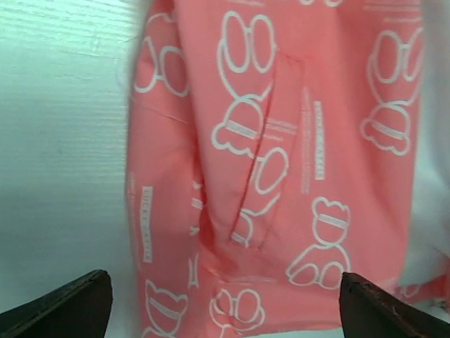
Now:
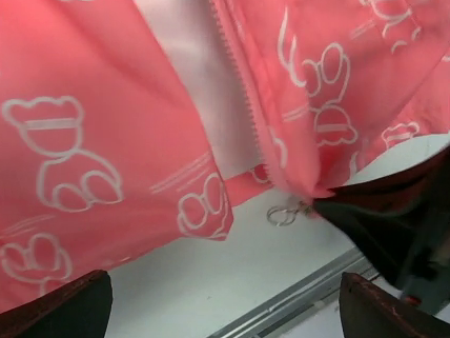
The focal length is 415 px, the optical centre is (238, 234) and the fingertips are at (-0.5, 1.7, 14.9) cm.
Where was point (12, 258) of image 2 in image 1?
[220, 300]
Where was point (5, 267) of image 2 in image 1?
[210, 306]
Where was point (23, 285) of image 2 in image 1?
[213, 325]
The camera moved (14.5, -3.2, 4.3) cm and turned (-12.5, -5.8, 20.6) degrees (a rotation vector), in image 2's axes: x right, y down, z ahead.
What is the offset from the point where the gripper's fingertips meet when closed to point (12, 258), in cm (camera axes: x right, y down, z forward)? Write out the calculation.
In image 1: (220, 300)
Lens distortion: small
With the camera's turn undone = (220, 300) rotated by (12.5, 5.8, -20.6) degrees = (269, 205)
Parallax in x = 269 - 12 = 257 px
Pixels from centre = 269 - 238 = 31 px
Depth = (focal length * move right - pixels from centre * move ahead) / parallax = (415 * 14.5 - 31 * 4.3) / 257 = (6017.5 - 133.3) / 257 = 5884.2 / 257 = 22.9 cm
Right of the camera = (x - centre x) * depth / focal length = (12 - 238) * 22.9 / 415 = -12.5 cm
Down from the camera = (y - centre y) * depth / focal length = (258 - 234) * 22.9 / 415 = 1.3 cm
From the fingertips = (right, down, depth) - fingertips = (-12.5, 1.3, 22.9) - (-0.5, 1.7, 14.9) = (-12.0, -0.4, 8.0) cm
Is that point where the fingertips would close? no
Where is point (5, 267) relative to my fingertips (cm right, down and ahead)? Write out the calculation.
In image 1: (210, 306)
Lens distortion: small
With the camera's turn undone = (210, 306) rotated by (12.5, 5.8, -20.6) degrees = (262, 214)
Parallax in x = 262 - 5 = 257 px
Pixels from centre = 262 - 238 = 24 px
Depth = (focal length * move right - pixels from centre * move ahead) / parallax = (415 * 14.5 - 24 * 4.3) / 257 = (6017.5 - 103.2) / 257 = 5914.3 / 257 = 23.0 cm
Right of the camera = (x - centre x) * depth / focal length = (5 - 238) * 23.0 / 415 = -12.9 cm
Down from the camera = (y - centre y) * depth / focal length = (267 - 234) * 23.0 / 415 = 1.8 cm
From the fingertips = (right, down, depth) - fingertips = (-12.9, 1.8, 23.0) - (-0.5, 1.7, 14.9) = (-12.4, 0.1, 8.1) cm
Is that point where the fingertips would close? no
